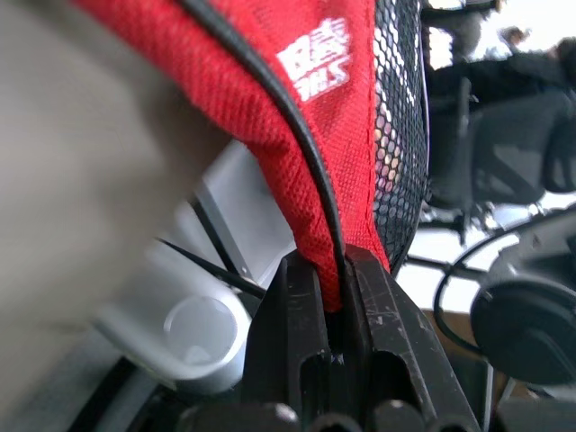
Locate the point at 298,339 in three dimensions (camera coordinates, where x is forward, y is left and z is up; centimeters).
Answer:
(6.1, -0.2, -2.1)

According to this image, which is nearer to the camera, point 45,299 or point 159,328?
point 45,299

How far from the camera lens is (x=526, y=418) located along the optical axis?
0.166 ft

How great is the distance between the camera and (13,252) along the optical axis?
69 millimetres

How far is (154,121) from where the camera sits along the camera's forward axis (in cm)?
8.3

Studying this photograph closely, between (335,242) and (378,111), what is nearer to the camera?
(335,242)

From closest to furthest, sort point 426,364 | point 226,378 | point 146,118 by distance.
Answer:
point 426,364, point 146,118, point 226,378

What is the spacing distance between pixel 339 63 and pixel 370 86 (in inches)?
0.70

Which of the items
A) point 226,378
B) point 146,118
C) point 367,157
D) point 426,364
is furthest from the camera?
point 226,378

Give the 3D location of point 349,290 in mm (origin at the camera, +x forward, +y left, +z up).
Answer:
(73, -13, -15)

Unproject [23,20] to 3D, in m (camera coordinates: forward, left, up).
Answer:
(0.063, 0.047, 0.035)

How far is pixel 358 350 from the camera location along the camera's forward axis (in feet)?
0.213

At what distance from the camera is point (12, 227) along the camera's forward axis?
0.223 ft

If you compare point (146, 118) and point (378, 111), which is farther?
point (378, 111)

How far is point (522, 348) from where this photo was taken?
8.57 inches

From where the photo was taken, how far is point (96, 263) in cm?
8.4

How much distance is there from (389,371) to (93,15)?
85 millimetres

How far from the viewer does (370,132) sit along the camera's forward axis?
4.78 inches

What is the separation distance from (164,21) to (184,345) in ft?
0.962

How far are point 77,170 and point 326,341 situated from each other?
2.47 inches

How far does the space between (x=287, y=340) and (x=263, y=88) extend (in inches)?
1.70

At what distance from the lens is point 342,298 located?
0.256ft
